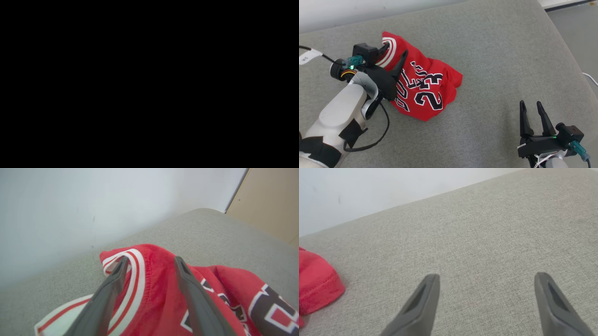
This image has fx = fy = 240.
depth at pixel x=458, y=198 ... 37.5 centimeters
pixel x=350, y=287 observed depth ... 24.5 centimeters
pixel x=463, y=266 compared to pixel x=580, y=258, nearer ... Pixel x=580, y=258
